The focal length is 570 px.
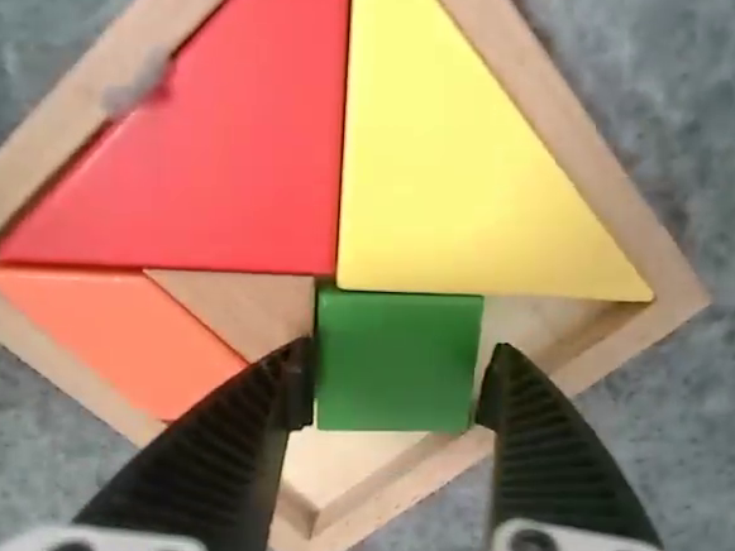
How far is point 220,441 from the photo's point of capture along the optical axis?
95mm

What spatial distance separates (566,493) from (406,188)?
61 mm

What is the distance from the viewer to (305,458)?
5.75 inches

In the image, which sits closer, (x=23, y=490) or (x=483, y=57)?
(x=483, y=57)

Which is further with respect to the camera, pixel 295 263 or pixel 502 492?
pixel 295 263

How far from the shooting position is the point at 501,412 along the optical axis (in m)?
0.104

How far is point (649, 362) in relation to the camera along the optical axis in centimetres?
14.1

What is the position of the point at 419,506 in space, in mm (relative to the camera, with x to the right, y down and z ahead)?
(14, 62, 155)

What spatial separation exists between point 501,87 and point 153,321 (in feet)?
0.284

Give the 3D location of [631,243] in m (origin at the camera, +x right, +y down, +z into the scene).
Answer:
(0.056, -0.007, 0.121)

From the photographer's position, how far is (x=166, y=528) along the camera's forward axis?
7.9cm

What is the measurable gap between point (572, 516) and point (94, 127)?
10.5cm

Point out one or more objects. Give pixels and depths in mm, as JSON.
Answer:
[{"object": "green square", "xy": [397, 359], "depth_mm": 126}, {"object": "yellow triangle", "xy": [454, 178], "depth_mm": 112}, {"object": "red triangle", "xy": [222, 139], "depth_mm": 108}]

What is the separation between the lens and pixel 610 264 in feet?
0.396

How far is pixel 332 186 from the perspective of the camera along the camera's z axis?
0.368 ft

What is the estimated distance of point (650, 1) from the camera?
0.110 meters

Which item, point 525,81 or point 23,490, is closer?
point 525,81

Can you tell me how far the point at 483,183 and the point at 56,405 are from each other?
4.48 inches
